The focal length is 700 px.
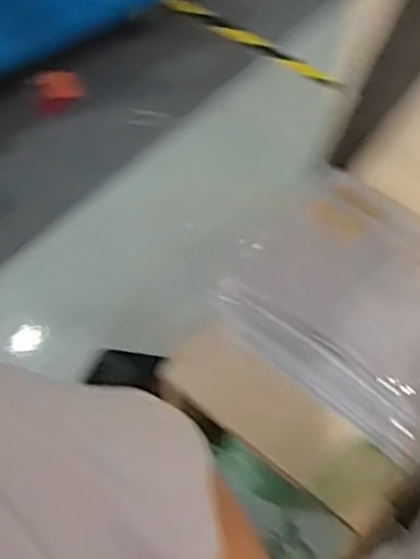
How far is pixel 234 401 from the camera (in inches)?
40.84

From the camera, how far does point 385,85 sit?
82.6 centimetres

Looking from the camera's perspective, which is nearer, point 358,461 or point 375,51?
point 375,51

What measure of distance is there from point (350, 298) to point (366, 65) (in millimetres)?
287

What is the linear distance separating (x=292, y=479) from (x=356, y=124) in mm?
481

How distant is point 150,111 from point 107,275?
1.813 ft

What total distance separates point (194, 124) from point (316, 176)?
77.1 cm

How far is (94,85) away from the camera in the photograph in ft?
5.922

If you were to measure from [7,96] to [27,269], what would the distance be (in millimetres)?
517

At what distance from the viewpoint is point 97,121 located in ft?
5.712

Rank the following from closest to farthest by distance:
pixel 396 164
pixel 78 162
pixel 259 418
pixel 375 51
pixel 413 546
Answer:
pixel 413 546, pixel 375 51, pixel 396 164, pixel 259 418, pixel 78 162

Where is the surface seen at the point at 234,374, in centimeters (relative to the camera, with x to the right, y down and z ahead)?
(3.7, 13.9, 104.5)

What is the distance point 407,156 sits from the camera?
0.874 meters

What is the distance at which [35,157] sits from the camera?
168.7 centimetres

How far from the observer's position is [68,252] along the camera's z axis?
146.4 centimetres

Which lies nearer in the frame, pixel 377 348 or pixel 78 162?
pixel 377 348

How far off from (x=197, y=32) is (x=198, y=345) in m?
1.091

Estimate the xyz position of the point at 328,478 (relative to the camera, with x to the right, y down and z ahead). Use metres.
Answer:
(0.156, 0.261, 0.931)

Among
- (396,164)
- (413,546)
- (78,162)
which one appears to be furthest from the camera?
(78,162)

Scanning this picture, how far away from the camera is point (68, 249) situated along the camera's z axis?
1463 millimetres

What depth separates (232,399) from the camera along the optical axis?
1.040 m

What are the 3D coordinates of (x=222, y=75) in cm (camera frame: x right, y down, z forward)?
(3.2, -52.6, 178.6)
